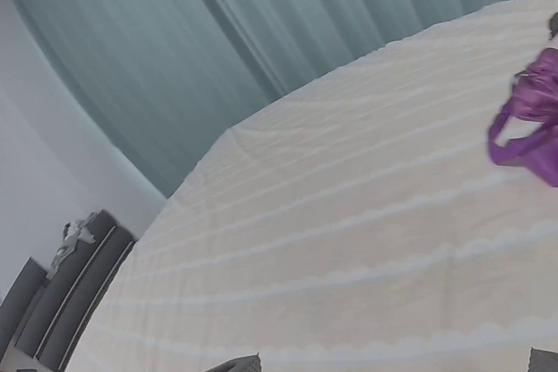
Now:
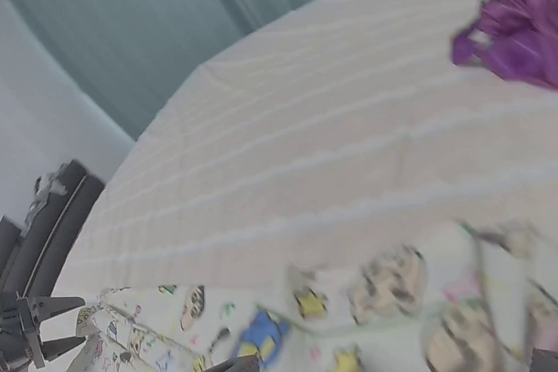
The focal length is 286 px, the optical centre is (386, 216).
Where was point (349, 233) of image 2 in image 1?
out of view
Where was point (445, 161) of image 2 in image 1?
[497, 295]
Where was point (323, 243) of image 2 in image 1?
out of view
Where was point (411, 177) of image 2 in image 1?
[460, 314]
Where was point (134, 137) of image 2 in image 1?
[164, 195]
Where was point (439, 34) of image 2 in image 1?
[471, 120]
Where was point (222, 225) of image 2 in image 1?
[255, 339]
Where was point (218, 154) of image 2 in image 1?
[247, 245]
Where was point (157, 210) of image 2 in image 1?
[184, 297]
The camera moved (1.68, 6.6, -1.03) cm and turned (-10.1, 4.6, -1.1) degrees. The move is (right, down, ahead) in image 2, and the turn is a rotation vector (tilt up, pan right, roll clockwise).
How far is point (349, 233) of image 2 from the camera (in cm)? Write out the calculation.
In image 1: out of view, so can't triangulate
Estimated depth ≈ 20.8 cm
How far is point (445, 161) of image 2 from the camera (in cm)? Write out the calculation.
In image 1: (497, 295)
Lens distortion: too large to triangulate
Estimated depth ≈ 22.0 cm
